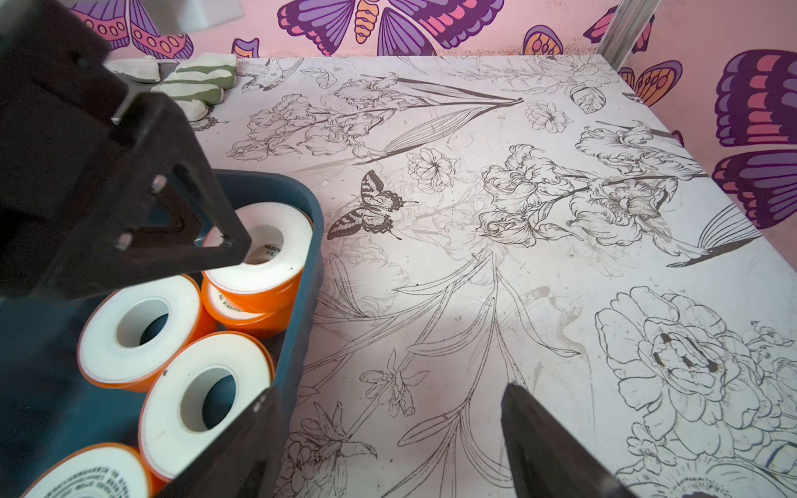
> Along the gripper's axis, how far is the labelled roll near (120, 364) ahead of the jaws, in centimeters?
The labelled roll near (120, 364): 5.6 centimeters.
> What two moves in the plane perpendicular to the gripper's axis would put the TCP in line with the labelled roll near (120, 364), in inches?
You'd move 6.4 inches left and 1.8 inches down.
